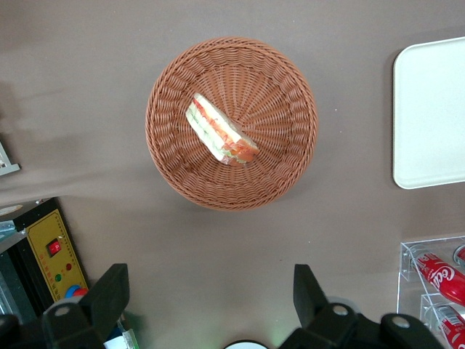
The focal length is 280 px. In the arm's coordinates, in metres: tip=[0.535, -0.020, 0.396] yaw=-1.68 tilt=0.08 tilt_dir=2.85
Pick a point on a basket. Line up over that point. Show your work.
Basket: at (245, 78)
Spot straight below the gripper: (229, 155)
Gap right in the picture ≈ 0.030 m
Gap up in the picture ≈ 0.140 m
Picture right, in the arm's axes = (cos(yaw), sin(yaw)) = (cos(-1.68), sin(-1.68)) = (-0.109, -0.994)
Picture up, in the arm's axes = (-sin(yaw), cos(yaw)) = (0.994, -0.109)
Move = gap right × picture right + gap up × picture up = 0.030 × (-0.109, -0.994) + 0.140 × (0.994, -0.109) = (0.136, -0.045) m
Target = tip + move = (0.535, -0.020) + (0.136, -0.045) = (0.671, -0.065) m
Length of the move = √(0.136² + (-0.045)²) = 0.143 m
Lined up before the move (within 0.02 m)? 0.143 ≥ 0.02, so no
